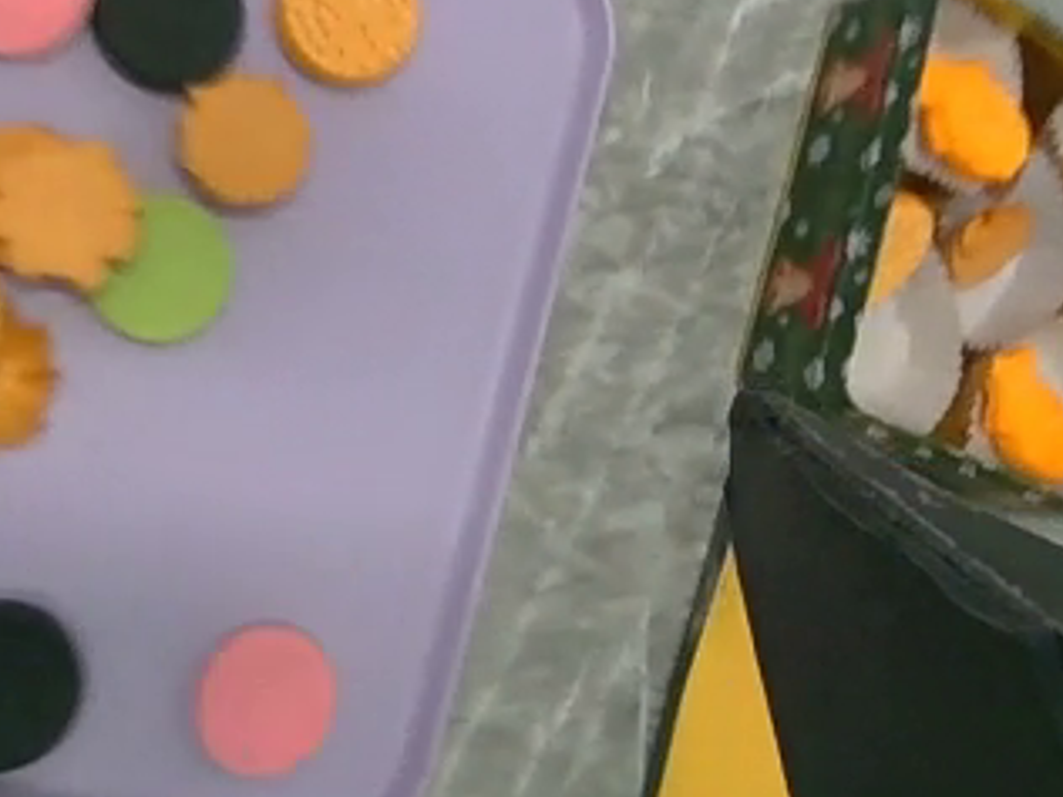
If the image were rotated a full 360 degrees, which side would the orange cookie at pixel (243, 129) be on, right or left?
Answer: Left.
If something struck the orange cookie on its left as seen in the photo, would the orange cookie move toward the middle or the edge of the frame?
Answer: The middle.
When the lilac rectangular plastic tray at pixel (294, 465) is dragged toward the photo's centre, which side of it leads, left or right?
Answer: Right.
